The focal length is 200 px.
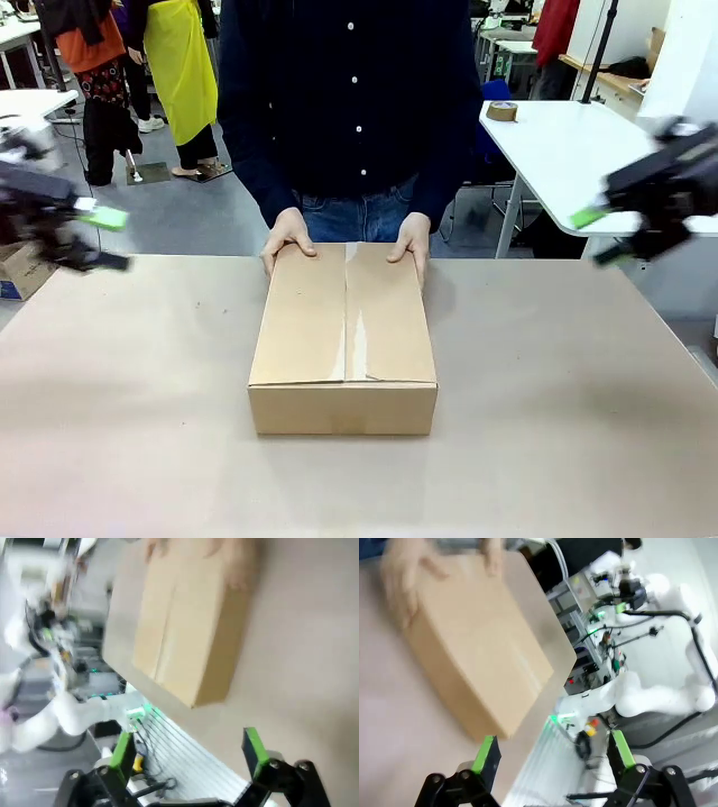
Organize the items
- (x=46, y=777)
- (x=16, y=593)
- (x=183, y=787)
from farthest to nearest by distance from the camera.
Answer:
(x=16, y=593), (x=46, y=777), (x=183, y=787)

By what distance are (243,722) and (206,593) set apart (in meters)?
0.269

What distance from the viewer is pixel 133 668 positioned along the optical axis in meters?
0.729

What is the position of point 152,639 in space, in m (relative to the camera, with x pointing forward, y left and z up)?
(0.461, 0.067, 0.085)

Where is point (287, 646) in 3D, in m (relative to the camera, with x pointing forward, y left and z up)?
(0.336, -0.193, 0.056)

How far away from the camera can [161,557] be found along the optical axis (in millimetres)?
423

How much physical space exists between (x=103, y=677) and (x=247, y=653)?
2.337 metres

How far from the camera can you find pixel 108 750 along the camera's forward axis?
104.6 centimetres

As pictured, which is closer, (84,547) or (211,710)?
(211,710)

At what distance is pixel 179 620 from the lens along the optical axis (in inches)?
15.38

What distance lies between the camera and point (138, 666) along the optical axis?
52.0 cm

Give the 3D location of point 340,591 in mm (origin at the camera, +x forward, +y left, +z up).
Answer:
(248, -269, 144)

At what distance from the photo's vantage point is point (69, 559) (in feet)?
11.948

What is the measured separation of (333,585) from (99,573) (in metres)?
3.854

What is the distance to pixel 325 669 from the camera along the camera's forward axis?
286mm

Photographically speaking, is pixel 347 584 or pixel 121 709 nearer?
pixel 347 584

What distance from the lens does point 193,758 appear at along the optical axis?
2.328 ft

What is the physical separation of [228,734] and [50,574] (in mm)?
5759

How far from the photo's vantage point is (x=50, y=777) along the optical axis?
2.359 metres

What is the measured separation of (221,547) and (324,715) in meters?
0.340

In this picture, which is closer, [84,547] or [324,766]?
[324,766]

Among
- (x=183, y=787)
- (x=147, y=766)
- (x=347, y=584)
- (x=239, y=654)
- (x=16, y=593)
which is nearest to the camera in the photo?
(x=347, y=584)

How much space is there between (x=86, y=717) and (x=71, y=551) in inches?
183.86
